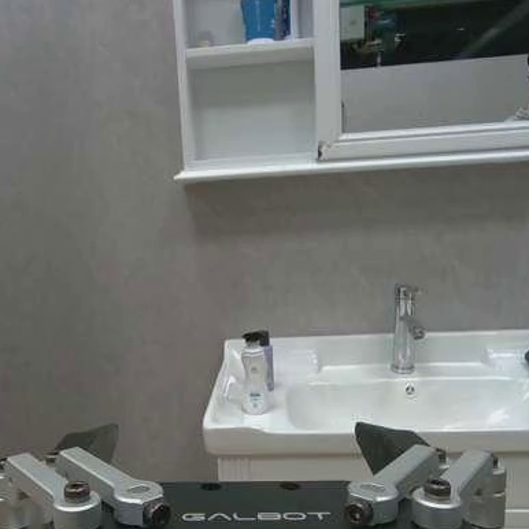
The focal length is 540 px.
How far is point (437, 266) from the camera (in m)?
1.15
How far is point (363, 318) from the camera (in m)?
1.18
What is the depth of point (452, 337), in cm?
116.2
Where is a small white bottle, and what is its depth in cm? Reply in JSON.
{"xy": [255, 400], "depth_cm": 92.9}
